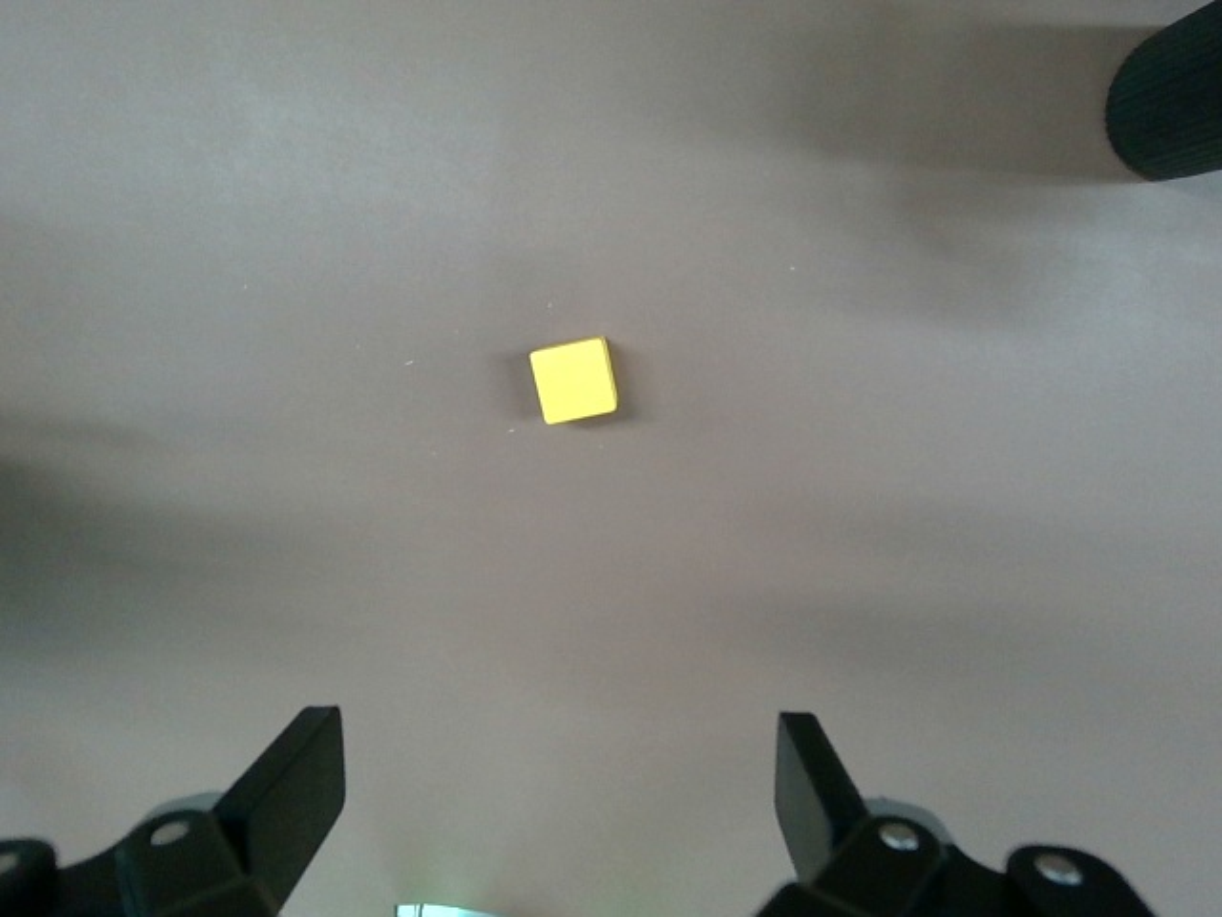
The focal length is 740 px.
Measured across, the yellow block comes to 5.5cm.
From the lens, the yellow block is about 49.4cm away.
